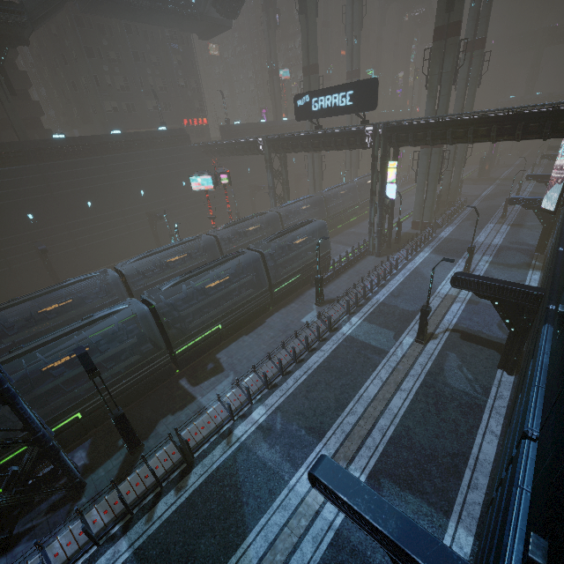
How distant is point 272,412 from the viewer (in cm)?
1407

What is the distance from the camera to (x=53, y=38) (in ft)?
120

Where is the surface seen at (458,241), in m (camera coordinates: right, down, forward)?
(19.00, -4.41, 30.33)

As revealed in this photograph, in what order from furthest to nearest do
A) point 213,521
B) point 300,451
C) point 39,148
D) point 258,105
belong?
point 258,105 → point 39,148 → point 300,451 → point 213,521

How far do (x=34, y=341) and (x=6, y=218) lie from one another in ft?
77.2

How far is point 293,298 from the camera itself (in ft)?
83.4

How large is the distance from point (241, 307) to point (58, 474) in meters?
12.0

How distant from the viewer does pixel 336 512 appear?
33.4 ft

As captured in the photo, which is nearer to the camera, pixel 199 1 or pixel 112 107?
pixel 199 1

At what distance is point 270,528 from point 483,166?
66.6 meters

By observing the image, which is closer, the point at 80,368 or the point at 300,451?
the point at 300,451

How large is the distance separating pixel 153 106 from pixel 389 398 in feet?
166

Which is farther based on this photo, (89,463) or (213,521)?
(89,463)

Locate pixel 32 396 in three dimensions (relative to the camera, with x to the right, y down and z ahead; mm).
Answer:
(-10610, 4847, 11977)

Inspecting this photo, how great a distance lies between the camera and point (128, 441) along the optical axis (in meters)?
12.5

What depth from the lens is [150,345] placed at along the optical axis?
57.3 feet

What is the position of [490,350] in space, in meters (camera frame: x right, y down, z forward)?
(11.99, 3.93, 16.22)

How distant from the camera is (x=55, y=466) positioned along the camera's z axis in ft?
39.5

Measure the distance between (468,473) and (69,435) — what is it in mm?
17400

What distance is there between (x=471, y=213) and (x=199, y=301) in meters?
38.1

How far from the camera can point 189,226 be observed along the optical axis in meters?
42.0

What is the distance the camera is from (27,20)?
25609mm

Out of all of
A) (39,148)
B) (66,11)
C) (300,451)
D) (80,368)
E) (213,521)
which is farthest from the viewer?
(66,11)
